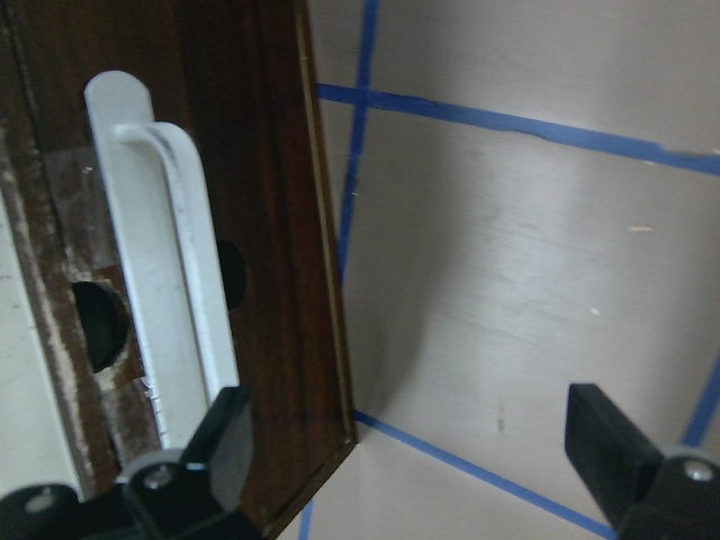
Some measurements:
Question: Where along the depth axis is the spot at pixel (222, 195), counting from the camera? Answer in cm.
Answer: 27.1

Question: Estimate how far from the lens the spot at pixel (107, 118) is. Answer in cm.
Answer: 20.5

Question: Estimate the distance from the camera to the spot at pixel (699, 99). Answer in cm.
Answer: 25.3

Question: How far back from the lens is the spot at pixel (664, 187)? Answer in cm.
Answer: 27.0

